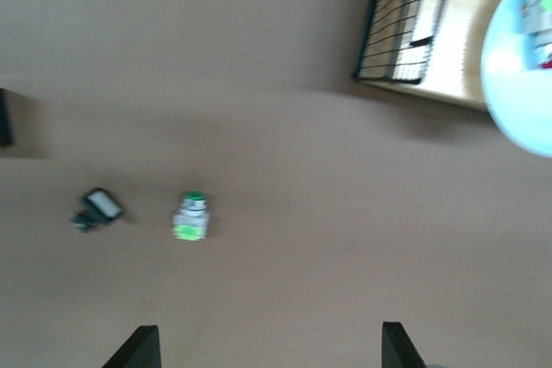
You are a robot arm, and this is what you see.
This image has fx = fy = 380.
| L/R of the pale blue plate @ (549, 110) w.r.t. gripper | right |
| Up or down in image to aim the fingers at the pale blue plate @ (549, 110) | up |
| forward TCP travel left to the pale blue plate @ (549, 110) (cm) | 20 |
